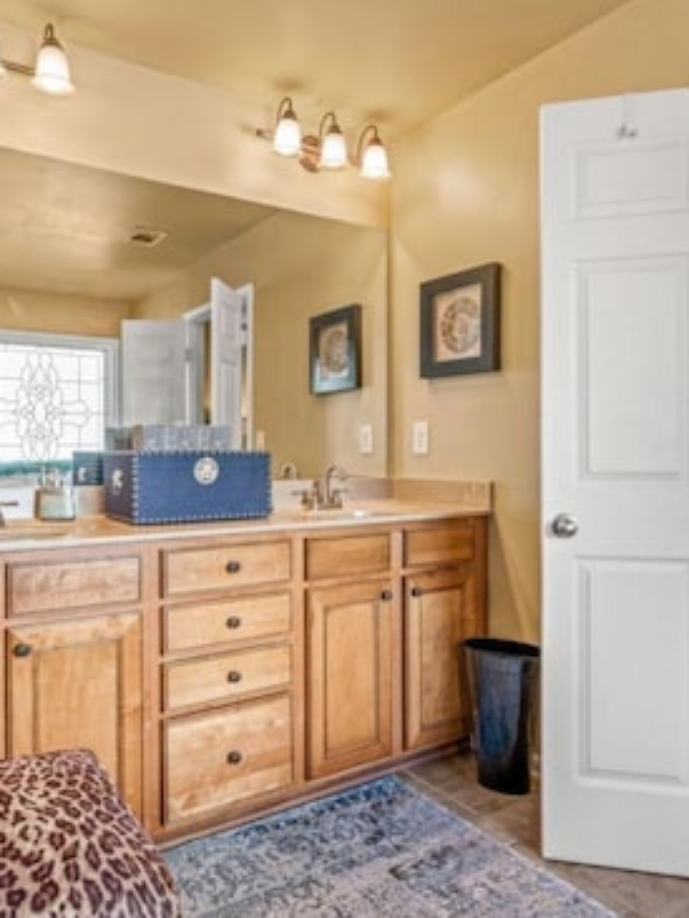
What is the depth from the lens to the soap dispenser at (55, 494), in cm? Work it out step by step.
Opposite edges: (54, 467), (54, 521)
True span across the view ~ 16.4 cm
Span in pixels = 521 - 467 = 54 px
Focal length ~ 700 px
Depth = focal length * true span / span in pixels = 700 * 16.4 / 54 = 212.6 cm
